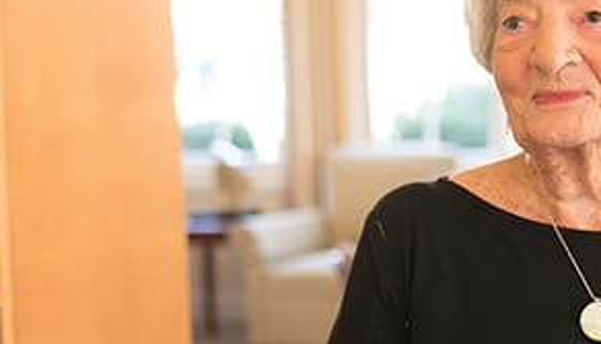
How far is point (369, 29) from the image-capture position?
24.9ft

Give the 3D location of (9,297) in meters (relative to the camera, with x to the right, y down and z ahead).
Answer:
(-0.62, 0.27, 2.89)

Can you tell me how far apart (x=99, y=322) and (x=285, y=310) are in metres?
3.55

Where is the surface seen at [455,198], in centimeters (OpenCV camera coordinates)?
(21, 4, 172)

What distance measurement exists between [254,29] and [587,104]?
21.1 ft

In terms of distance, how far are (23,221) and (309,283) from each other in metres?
3.59

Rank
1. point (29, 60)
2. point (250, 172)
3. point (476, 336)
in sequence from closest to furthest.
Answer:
1. point (476, 336)
2. point (29, 60)
3. point (250, 172)

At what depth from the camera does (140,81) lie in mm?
2989

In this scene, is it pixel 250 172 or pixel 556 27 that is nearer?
pixel 556 27

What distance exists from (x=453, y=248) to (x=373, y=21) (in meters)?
6.14

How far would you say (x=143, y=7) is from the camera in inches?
117

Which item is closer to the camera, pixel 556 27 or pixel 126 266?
pixel 556 27

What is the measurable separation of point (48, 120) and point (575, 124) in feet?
5.14

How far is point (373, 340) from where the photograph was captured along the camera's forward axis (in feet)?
5.43

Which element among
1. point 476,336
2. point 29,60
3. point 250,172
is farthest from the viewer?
point 250,172

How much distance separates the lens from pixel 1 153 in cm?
283

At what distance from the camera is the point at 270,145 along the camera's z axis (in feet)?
26.2

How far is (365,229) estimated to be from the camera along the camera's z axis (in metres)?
1.71

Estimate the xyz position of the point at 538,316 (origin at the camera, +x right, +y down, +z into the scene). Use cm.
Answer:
(30, 18, 162)

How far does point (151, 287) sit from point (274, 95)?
16.3 ft

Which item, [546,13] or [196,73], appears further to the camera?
[196,73]

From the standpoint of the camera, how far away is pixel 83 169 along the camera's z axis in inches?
117

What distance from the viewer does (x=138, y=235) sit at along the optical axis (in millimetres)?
3017
